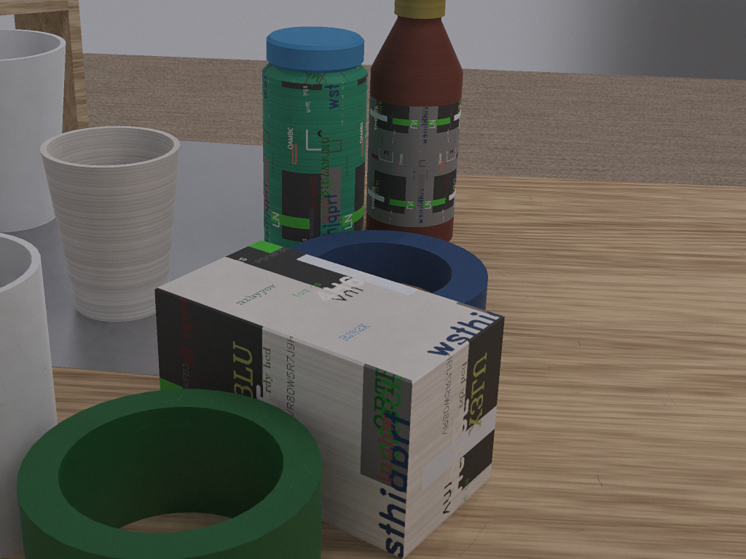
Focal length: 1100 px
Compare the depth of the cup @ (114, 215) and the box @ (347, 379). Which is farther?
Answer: the cup
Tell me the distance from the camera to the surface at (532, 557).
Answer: 414 mm
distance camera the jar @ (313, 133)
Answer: 613 mm
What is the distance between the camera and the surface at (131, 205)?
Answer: 549 mm
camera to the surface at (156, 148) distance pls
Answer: 592 mm
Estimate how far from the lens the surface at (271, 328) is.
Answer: 412 mm
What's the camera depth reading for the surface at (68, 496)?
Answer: 388 mm
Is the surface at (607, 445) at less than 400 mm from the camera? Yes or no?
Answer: no
